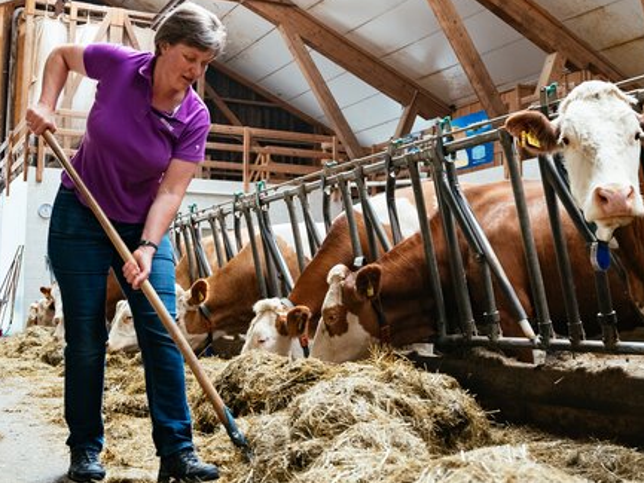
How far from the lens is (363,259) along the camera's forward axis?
199 inches

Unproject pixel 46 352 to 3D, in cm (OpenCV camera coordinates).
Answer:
(-278, 113, 814)

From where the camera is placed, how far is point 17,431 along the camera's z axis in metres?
3.93

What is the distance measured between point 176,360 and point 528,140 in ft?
5.58

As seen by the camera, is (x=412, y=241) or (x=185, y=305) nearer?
(x=412, y=241)

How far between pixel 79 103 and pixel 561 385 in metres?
14.9

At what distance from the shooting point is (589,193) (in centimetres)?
279

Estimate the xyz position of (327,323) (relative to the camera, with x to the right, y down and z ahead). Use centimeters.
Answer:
(4, 50, 470)

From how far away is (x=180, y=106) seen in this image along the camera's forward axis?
2.88m

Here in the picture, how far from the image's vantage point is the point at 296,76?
18314mm

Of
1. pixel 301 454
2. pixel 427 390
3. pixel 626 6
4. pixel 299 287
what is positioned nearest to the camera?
pixel 301 454

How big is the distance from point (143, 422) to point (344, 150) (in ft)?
51.9

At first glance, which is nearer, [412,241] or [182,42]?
[182,42]

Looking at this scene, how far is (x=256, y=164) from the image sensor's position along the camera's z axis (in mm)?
18264

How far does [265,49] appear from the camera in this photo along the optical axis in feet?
58.5

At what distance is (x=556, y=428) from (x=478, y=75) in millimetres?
7942

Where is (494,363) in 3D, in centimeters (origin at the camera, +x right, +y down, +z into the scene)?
(83, 58, 359)

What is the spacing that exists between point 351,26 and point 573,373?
12060 millimetres

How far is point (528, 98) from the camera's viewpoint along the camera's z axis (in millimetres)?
10563

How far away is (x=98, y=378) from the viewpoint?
2.94m

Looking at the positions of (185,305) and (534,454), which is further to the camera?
(185,305)

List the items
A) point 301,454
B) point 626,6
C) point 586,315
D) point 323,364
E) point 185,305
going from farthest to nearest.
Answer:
point 626,6 > point 185,305 > point 586,315 > point 323,364 > point 301,454

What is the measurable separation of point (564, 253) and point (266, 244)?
368cm
